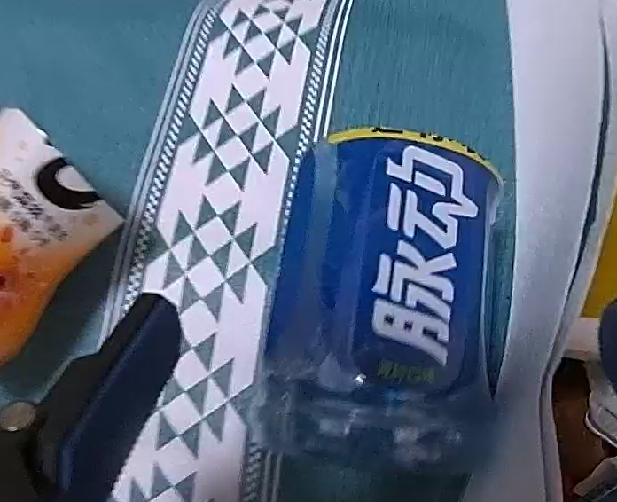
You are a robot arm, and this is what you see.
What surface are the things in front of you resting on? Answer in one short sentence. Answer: They are resting on a teal cloth with a white geometric pattern.
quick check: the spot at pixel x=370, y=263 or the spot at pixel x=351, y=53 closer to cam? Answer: The spot at pixel x=370, y=263.
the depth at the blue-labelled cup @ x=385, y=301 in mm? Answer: 127 millimetres.
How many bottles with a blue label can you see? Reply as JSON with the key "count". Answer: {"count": 1}
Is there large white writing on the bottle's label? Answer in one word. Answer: Yes
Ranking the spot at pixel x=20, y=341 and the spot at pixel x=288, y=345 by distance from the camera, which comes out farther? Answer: The spot at pixel x=20, y=341.
